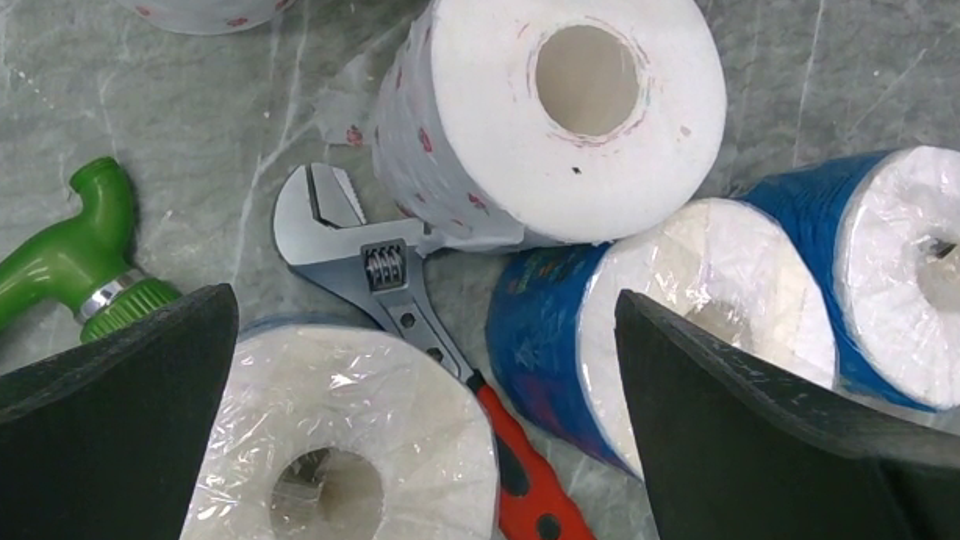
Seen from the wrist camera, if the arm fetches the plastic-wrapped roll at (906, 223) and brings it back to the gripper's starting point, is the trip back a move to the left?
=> Yes
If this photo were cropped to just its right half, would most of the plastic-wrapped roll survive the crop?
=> Yes
